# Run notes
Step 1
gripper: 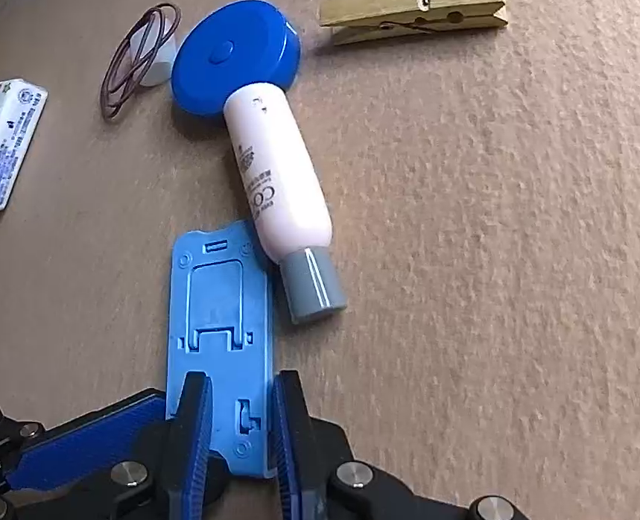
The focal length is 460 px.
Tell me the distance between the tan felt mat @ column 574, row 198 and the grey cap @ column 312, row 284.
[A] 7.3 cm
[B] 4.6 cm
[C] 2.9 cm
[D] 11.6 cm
[A]
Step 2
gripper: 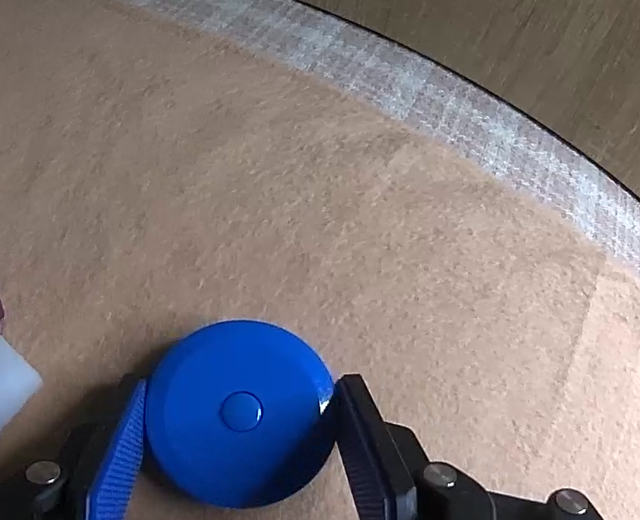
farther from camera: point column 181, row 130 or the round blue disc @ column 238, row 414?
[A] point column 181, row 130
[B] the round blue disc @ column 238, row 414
[A]
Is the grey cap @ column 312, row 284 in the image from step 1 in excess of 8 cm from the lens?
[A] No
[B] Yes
[B]
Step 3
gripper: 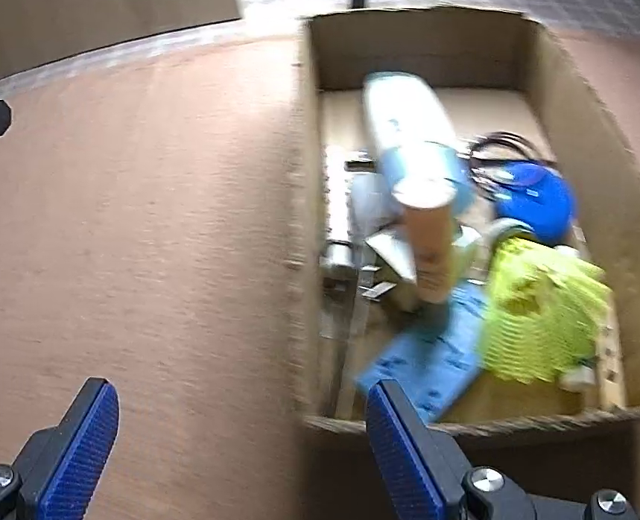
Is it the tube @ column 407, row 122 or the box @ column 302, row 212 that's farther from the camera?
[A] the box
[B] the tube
[B]
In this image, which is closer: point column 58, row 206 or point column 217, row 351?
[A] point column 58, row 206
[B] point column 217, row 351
[B]
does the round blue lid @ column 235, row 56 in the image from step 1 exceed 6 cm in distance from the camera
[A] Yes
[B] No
[A]
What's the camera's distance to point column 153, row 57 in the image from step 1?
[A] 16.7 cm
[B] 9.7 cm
[A]
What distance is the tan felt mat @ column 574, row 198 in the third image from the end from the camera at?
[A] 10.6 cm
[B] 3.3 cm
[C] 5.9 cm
[A]
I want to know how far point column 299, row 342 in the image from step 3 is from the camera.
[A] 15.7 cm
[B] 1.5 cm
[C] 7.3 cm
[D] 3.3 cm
[A]
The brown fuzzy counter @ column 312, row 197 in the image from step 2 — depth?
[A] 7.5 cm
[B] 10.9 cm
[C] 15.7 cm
[C]
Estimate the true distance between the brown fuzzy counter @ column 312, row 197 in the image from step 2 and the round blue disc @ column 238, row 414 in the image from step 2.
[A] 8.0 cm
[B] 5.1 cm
[A]
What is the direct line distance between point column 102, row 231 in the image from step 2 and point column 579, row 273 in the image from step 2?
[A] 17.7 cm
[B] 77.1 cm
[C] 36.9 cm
[A]
